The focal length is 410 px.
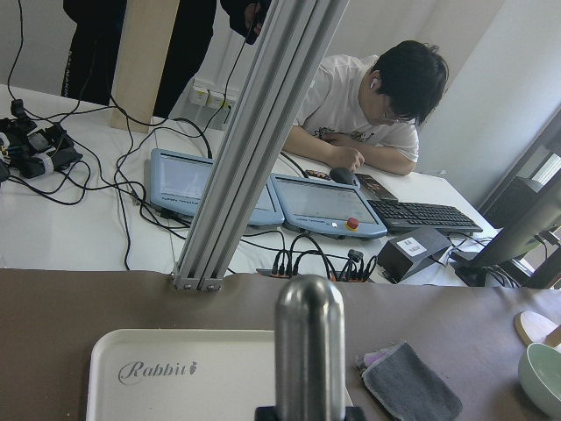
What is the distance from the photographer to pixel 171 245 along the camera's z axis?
30.57 inches

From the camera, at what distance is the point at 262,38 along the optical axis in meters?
0.383

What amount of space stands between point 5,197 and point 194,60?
38.19 inches

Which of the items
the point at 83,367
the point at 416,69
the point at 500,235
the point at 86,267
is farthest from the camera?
the point at 416,69

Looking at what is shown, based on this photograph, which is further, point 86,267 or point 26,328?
point 86,267

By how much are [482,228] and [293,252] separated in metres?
0.860

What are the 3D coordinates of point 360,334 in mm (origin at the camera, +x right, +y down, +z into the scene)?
(124, 189, 634)

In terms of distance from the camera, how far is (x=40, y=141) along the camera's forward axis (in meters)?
0.792

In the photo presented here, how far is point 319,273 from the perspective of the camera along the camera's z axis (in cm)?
84.8

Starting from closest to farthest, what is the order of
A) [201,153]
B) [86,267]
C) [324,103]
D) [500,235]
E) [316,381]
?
[316,381] → [86,267] → [500,235] → [201,153] → [324,103]

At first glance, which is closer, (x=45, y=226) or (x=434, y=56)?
(x=45, y=226)

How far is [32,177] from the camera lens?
766 mm

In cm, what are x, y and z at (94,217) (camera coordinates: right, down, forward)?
(-34.6, 0.8, 75.5)

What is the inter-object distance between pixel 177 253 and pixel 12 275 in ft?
1.017

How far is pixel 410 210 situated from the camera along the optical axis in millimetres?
1259

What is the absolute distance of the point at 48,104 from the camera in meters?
0.973

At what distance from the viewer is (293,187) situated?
1076 millimetres

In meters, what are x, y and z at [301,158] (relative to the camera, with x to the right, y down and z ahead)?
(0.063, -0.172, 1.286)

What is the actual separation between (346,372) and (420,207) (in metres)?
0.858

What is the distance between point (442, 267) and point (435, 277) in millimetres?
72

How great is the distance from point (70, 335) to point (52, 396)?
0.233 feet

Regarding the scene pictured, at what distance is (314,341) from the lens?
0.376ft

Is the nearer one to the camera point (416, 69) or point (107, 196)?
point (107, 196)
